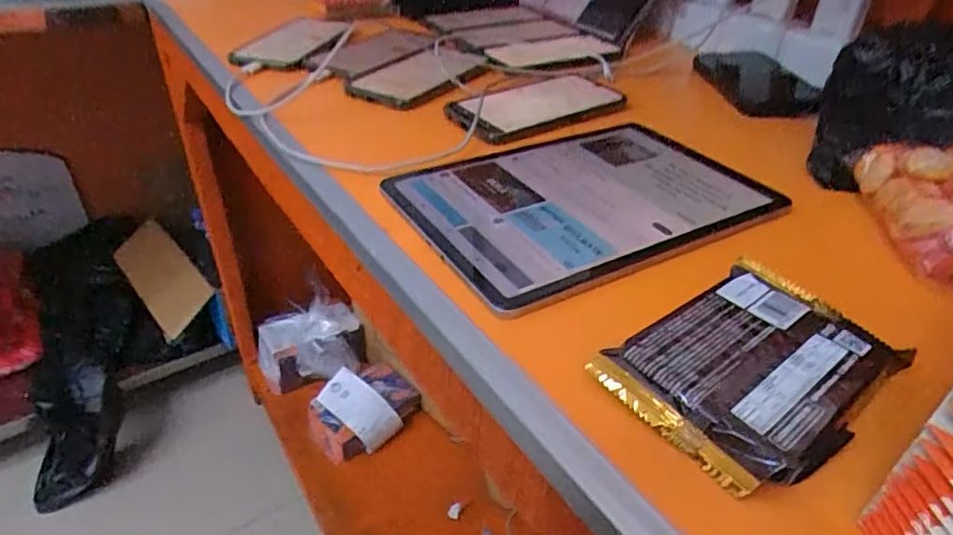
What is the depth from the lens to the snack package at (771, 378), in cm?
27.3
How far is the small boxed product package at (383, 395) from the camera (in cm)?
111.6
